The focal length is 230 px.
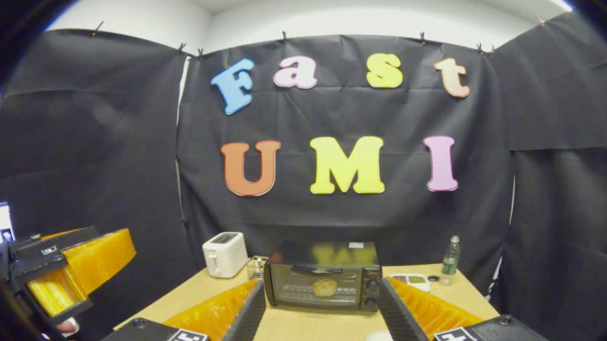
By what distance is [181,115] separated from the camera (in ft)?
3.741

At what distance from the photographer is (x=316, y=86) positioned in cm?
114.0

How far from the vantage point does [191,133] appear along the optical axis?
1.150m

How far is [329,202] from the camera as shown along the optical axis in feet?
3.565

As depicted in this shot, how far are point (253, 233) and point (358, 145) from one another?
0.728m

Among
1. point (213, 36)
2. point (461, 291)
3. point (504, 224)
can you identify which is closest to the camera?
point (461, 291)

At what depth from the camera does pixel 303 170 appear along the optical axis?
1.120 metres

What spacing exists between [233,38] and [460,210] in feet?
5.759

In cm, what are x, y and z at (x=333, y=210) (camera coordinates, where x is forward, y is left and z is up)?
(107.7, -14.5, -21.9)

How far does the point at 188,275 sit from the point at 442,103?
1.809m

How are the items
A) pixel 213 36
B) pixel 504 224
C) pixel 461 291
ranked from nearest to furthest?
pixel 461 291, pixel 504 224, pixel 213 36

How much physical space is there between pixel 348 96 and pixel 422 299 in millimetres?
1154

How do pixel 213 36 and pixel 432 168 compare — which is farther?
pixel 213 36

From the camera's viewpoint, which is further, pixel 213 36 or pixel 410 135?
pixel 213 36

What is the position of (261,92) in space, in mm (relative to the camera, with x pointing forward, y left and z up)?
(1163, 228, 483)

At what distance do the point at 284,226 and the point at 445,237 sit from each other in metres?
0.830

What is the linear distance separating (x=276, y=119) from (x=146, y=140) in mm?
682

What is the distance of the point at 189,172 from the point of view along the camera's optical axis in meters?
1.142

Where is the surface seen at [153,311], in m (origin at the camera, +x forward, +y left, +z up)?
(0.488, 0.519, -0.501)

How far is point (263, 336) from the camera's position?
1.547ft

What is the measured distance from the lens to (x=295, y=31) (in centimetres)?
120.3

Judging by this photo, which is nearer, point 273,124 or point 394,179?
point 394,179

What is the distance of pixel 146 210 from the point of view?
0.910m
